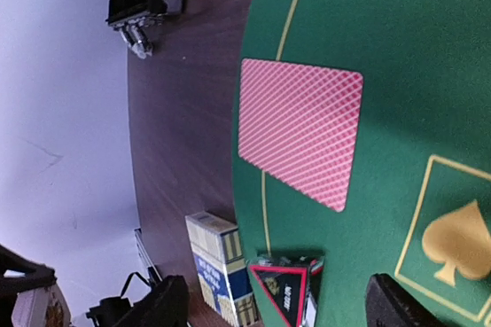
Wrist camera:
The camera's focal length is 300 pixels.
How far is the dealt card located at (x=300, y=109) displaced sideways from the gripper fingers, in centimeters? Round it.
Answer: Right by 1 cm
By how much should the gripper move forward to bring its tips level with the dealt card located at (x=300, y=109), in centimeters? Round it.
Answer: 8 cm
